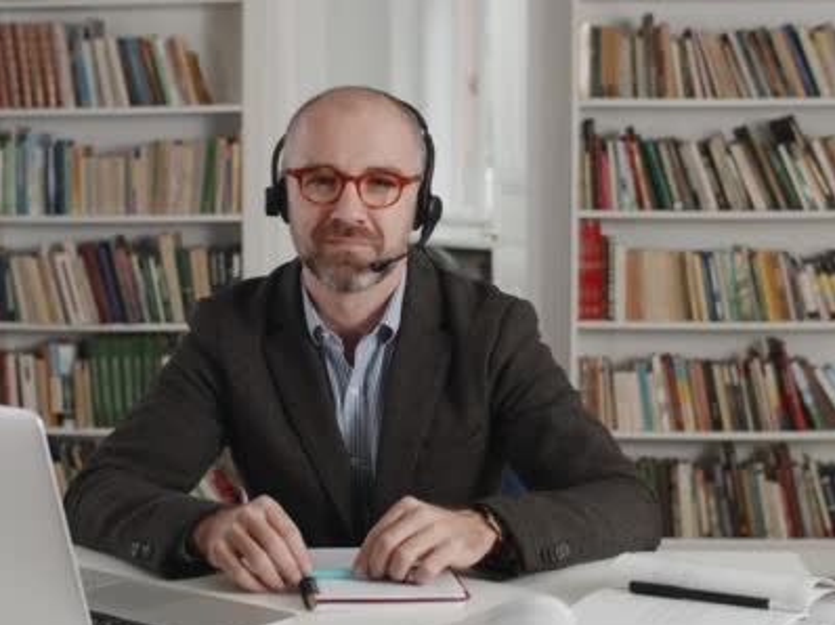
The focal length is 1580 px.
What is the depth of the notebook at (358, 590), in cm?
165.6
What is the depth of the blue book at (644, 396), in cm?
483.2
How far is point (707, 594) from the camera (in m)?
1.618
